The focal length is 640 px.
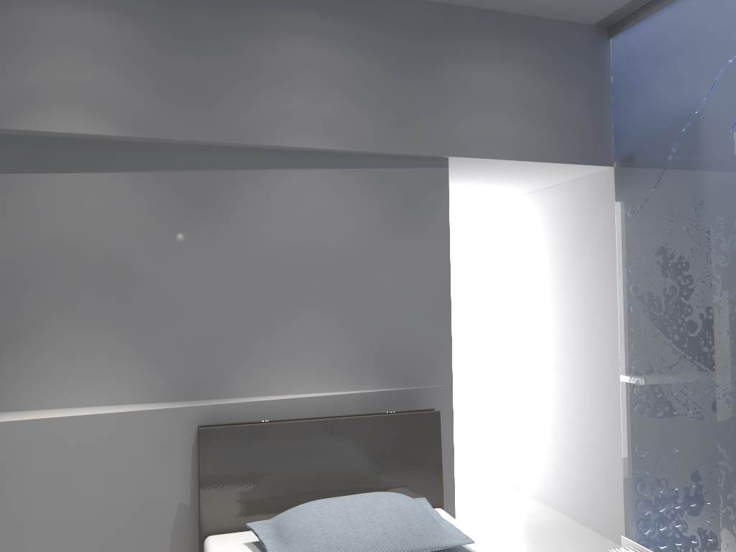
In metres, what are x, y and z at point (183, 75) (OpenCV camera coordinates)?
(-0.78, -0.84, 2.68)

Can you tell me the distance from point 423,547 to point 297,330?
1087mm

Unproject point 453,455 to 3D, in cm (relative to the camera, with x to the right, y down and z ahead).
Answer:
(41, 86, 305)

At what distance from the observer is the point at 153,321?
268 cm

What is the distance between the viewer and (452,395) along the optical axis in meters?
3.06

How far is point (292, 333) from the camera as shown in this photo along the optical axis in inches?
112

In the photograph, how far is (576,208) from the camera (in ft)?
12.2

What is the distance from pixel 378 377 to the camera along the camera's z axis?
9.71 ft

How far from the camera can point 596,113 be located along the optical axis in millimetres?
3360

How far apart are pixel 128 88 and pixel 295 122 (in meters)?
0.70

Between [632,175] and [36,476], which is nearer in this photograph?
[36,476]

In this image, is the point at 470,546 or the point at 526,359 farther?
the point at 526,359

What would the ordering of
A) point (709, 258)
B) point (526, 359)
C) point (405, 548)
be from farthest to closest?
1. point (526, 359)
2. point (709, 258)
3. point (405, 548)

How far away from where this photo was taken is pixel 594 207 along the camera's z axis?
3546mm

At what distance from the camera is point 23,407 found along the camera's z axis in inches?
99.4

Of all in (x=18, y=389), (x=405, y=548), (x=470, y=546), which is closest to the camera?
(x=405, y=548)

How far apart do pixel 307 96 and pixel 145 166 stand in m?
0.77

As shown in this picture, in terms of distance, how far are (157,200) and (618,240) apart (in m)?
2.29

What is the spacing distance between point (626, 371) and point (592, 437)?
1.70ft

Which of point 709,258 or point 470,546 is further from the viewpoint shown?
point 709,258

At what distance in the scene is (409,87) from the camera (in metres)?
3.01

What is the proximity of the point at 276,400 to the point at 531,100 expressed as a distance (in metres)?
1.94

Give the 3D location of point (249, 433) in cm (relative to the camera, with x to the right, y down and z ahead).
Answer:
(-48, 63, 256)
